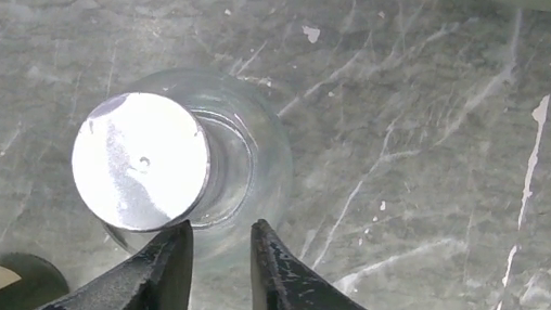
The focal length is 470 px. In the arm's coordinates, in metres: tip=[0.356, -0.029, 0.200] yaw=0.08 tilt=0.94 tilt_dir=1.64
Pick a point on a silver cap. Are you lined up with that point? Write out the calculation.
Silver cap: at (163, 166)
Going straight down, the gripper lands at: (229, 206)
Offset right in the image: about -0.013 m
Offset up in the image: about 0.015 m
Image right, in the arm's axes = (cos(yaw), sin(yaw)) = (cos(0.08), sin(0.08)) = (0.997, 0.080)
Image up, in the arm's axes = (-sin(yaw), cos(yaw)) = (-0.080, 0.997)
Move = offset right * image right + offset up * image up = -0.013 * (0.997, 0.080) + 0.015 * (-0.080, 0.997) = (-0.014, 0.014) m
Goal = tip + move = (0.356, -0.029) + (-0.014, 0.014) = (0.342, -0.015) m
Distance to move = sqrt((-0.014)^2 + 0.014^2) = 0.01980 m
Lined up (within 0.02 m)? 0.01980 < 0.02, so yes
